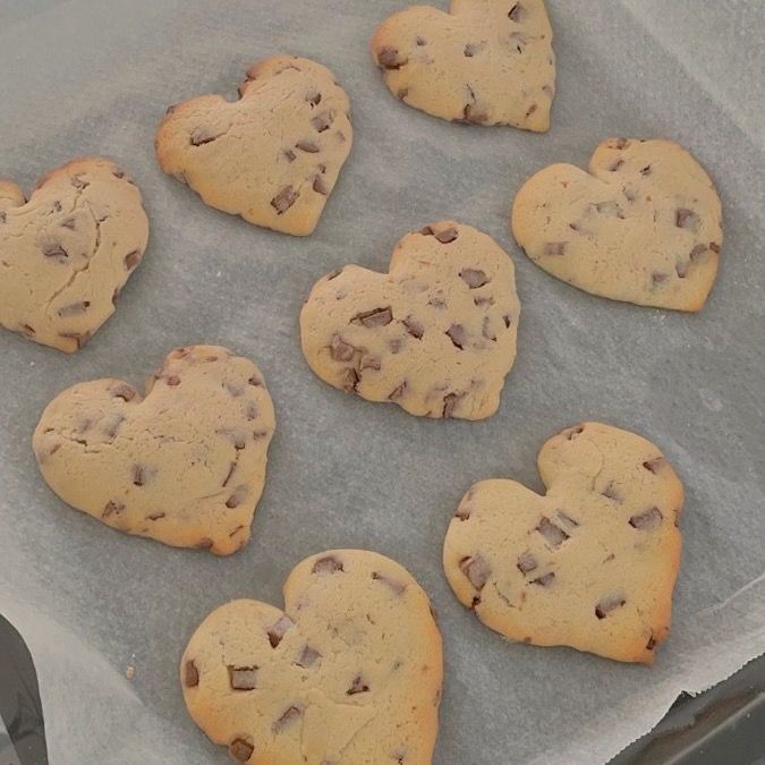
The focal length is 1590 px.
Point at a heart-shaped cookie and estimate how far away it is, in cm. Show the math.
Pixel: (575, 547)
Edges: (464, 602), (681, 493)
Size in the image = sqrt((681 - 464)^2 + (602 - 493)^2) = 243 px
Physical size ≈ 7.8 cm
Distance = focal length * physical size / size in the image = 1590 * 7.8 / 243 = 51.0 cm
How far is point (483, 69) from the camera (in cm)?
58.8
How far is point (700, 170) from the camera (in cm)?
58.4
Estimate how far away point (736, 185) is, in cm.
58.7
